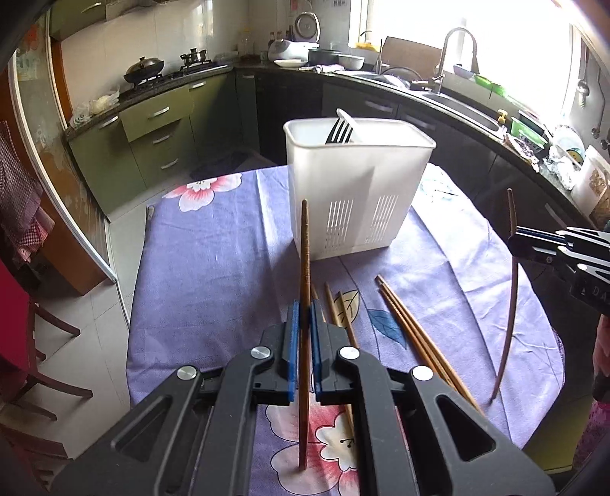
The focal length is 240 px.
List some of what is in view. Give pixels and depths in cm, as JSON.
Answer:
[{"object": "round table", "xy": [214, 267], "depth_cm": 28.9}, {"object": "sink", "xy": [458, 107], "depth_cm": 81.7}, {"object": "white slotted utensil holder", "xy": [355, 198], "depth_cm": 22.5}, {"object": "fork", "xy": [339, 130], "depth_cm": 21.6}]

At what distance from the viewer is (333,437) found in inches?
6.60

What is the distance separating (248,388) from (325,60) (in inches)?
58.17

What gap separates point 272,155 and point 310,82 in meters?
0.726

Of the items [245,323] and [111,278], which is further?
[111,278]

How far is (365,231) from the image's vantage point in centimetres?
27.1

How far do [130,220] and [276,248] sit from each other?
5.389ft

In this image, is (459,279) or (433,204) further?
(433,204)

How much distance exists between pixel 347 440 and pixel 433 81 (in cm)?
133.0

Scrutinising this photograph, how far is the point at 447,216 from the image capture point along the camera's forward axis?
36.3cm

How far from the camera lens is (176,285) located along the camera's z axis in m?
0.270

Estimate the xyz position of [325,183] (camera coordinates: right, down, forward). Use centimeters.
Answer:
(2.0, -5.9, 20.2)

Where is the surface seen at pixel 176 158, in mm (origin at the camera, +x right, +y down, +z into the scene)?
(-956, -694, 1492)

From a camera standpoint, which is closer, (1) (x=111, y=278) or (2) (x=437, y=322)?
(2) (x=437, y=322)

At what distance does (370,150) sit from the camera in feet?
0.593

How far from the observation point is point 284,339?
0.296 feet

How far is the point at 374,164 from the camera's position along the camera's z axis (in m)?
0.194

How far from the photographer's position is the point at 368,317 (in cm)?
25.0
